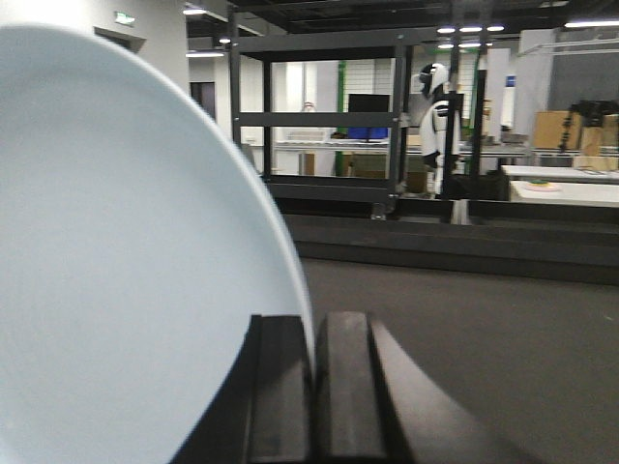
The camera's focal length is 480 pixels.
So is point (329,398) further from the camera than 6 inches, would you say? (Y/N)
N
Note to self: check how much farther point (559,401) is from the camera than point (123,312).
about 17.4 inches
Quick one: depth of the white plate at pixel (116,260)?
about 6.2 inches
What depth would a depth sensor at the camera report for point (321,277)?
about 41.9 inches
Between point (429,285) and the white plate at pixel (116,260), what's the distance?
about 35.8 inches
